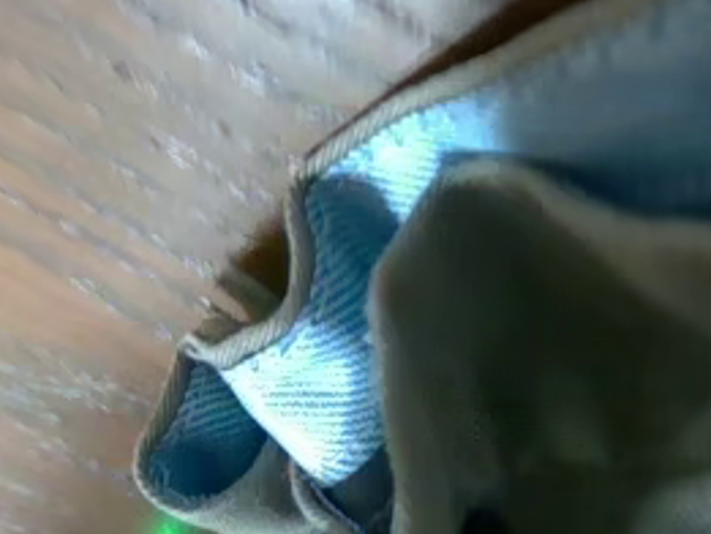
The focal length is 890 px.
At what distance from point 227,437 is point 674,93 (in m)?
0.070

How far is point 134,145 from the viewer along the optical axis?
7.9 centimetres

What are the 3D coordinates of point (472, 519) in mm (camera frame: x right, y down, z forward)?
(12, 25, 88)

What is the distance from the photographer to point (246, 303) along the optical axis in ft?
0.309

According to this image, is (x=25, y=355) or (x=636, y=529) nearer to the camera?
(x=636, y=529)

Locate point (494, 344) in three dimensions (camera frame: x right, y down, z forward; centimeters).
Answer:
(1.3, 0.7, 7.9)

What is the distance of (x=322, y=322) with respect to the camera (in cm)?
8.3

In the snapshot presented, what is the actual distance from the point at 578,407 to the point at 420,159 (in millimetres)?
30

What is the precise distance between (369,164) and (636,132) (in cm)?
2.1

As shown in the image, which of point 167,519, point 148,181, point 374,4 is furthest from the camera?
point 167,519

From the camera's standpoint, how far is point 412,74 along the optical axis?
6.3cm

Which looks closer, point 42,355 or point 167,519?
point 42,355

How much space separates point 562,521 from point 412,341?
3.0 cm

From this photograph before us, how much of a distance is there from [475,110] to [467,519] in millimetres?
44

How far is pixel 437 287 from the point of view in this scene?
76 millimetres

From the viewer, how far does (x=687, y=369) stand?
74 mm

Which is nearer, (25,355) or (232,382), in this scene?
(232,382)

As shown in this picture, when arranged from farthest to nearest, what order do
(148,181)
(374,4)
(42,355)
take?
(42,355)
(148,181)
(374,4)

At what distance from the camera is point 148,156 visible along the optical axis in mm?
80

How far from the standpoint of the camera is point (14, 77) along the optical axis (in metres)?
0.077

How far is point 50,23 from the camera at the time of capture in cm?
7.0

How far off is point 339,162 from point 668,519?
2.00 inches

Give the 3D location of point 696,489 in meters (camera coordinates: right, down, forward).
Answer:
(0.034, 0.022, 0.085)
